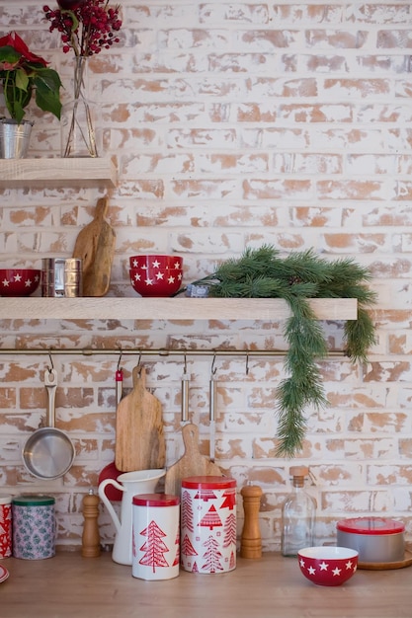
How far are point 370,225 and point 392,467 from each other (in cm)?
61

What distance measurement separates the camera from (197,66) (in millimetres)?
2129

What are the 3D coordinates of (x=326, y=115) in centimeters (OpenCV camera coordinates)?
(30, -49, 213)

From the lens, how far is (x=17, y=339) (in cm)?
212

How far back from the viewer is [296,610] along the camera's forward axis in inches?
64.0

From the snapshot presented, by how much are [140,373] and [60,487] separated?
34 cm

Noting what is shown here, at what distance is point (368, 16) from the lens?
2.13 metres

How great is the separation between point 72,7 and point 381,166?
84cm

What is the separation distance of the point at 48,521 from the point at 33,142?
0.94 m

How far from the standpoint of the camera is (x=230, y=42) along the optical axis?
2.13 metres

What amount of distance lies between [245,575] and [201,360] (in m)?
0.53

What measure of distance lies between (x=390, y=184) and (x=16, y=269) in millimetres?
951

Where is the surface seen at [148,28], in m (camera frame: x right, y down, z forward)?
(-0.14, -0.71, 2.12)

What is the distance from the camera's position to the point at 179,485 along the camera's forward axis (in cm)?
204

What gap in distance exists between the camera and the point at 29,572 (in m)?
1.89

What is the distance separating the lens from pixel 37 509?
200cm

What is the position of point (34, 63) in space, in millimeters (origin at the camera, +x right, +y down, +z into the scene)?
(-408, -582, 2006)

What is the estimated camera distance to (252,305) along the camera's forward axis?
1909 mm
